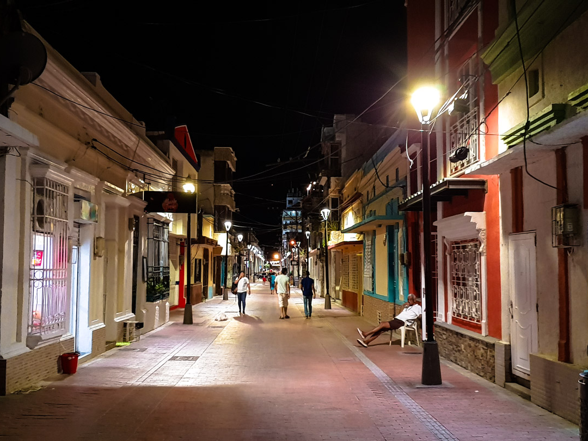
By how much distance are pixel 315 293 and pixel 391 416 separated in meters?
35.1

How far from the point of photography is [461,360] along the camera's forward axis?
10924mm

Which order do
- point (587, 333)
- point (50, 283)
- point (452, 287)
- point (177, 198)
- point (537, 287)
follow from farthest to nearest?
point (177, 198), point (452, 287), point (50, 283), point (537, 287), point (587, 333)

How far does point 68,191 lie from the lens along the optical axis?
992 cm

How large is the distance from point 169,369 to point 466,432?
19.6 ft

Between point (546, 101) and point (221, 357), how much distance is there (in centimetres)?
826

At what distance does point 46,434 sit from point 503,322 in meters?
7.32

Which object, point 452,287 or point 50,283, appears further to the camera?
point 452,287

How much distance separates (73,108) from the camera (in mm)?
10209

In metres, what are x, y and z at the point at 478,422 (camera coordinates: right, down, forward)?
(2.40, 2.63, 6.82)

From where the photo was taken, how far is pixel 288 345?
13788 millimetres

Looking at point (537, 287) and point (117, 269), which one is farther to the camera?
point (117, 269)

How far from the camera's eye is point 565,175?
24.0 ft

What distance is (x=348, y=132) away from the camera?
3522 centimetres

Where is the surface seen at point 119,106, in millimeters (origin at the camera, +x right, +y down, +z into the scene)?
(-4627, -3009, 13808)

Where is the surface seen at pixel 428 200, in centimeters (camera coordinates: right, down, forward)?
(244, -36, 950)

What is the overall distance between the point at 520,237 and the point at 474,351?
279 centimetres

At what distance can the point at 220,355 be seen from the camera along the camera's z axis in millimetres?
11969

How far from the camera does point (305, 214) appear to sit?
1738 inches

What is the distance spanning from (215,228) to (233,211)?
249 inches

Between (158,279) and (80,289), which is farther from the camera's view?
(158,279)

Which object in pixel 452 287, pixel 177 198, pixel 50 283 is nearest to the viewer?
pixel 50 283

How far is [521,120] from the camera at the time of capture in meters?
8.45
